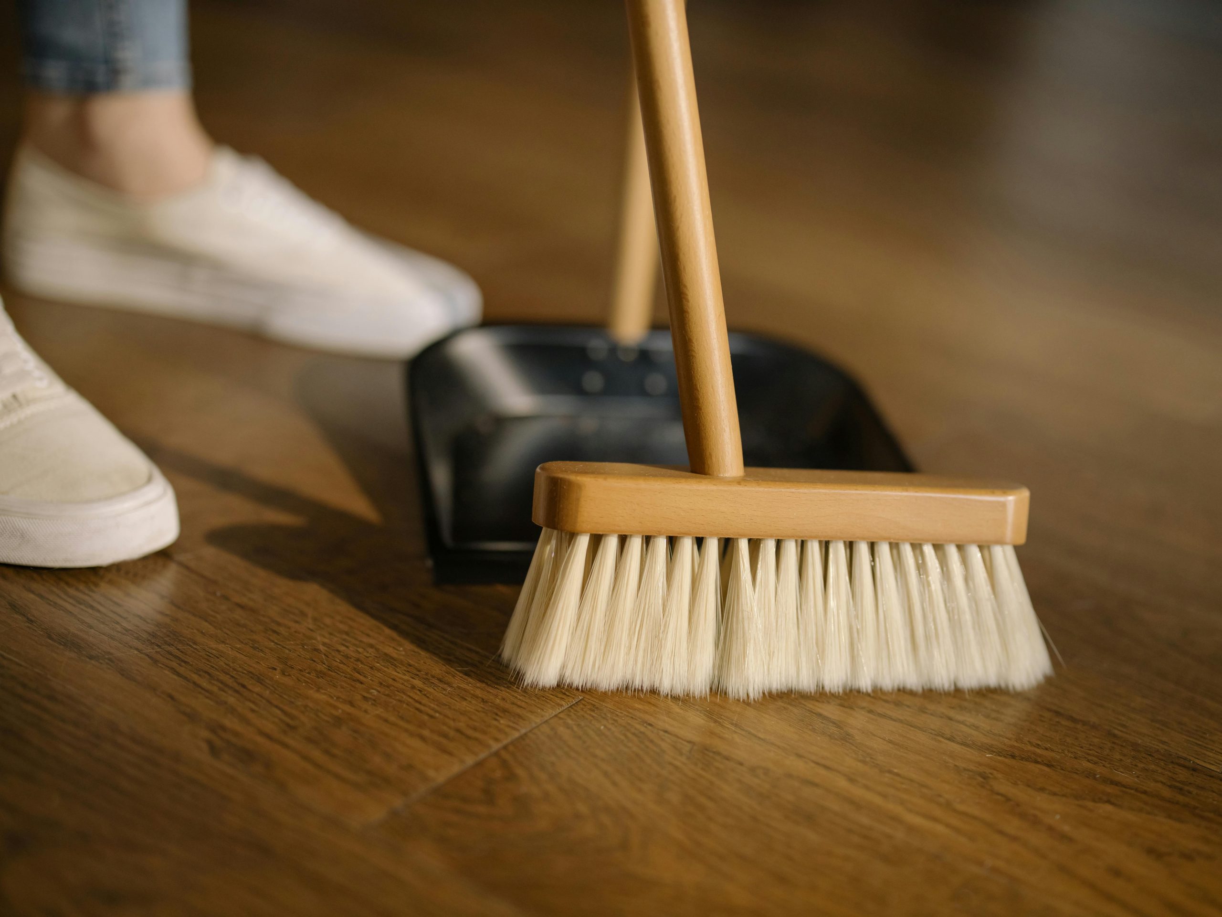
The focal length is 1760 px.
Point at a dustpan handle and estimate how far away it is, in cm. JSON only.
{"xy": [634, 241], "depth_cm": 110.2}
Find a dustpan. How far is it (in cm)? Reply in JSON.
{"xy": [605, 407], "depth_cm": 114.4}
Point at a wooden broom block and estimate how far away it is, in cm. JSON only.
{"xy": [779, 503], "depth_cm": 82.7}
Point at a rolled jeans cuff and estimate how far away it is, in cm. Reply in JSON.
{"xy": [104, 76], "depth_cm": 114.0}
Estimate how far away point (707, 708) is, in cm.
84.5
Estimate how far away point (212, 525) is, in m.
0.949
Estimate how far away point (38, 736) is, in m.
0.784
